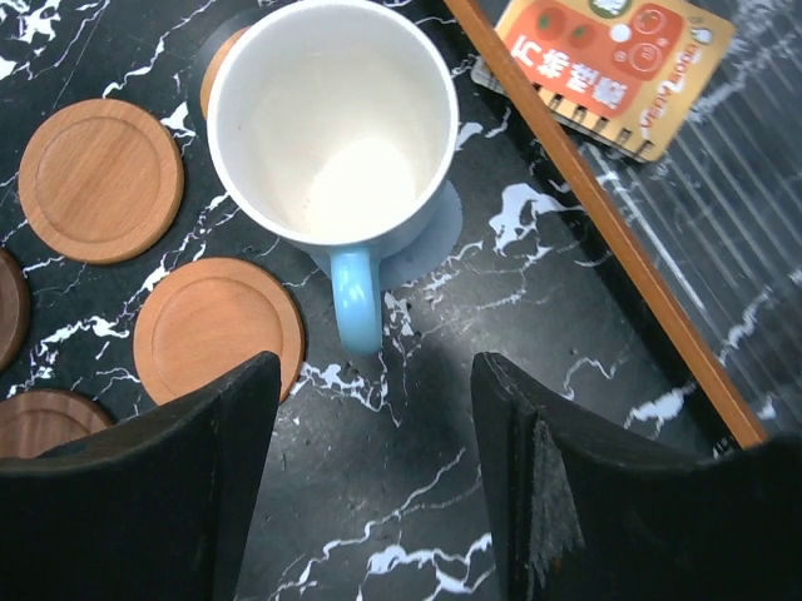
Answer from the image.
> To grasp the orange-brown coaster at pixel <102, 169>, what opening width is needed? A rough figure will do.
Approx. 9 centimetres.
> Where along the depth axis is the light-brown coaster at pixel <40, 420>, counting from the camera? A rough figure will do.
Approx. 26 centimetres.
